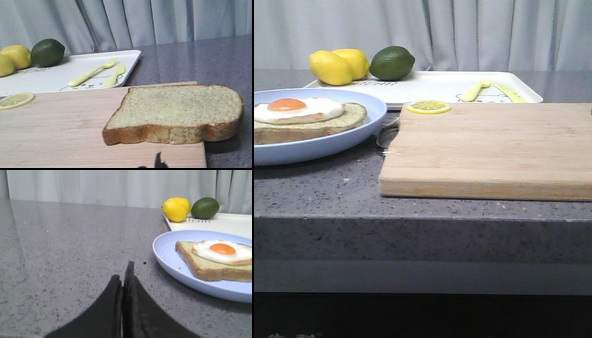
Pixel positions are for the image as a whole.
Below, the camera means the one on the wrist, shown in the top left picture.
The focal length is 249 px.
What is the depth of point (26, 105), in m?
0.388
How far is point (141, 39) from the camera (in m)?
0.743
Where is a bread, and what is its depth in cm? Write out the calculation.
Location: (178, 114)
Endpoints: (112, 115), (243, 113)
Size in pixels = √((243 - 112)² + (115 - 113)²) = 131 px
Actual size ≈ 14.1 cm
Depth = focal length · actual size / size in pixels = 249 · 14.1 / 131 = 26.8 cm
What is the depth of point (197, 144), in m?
0.244
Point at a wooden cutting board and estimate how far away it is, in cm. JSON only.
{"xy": [54, 153], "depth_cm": 26.1}
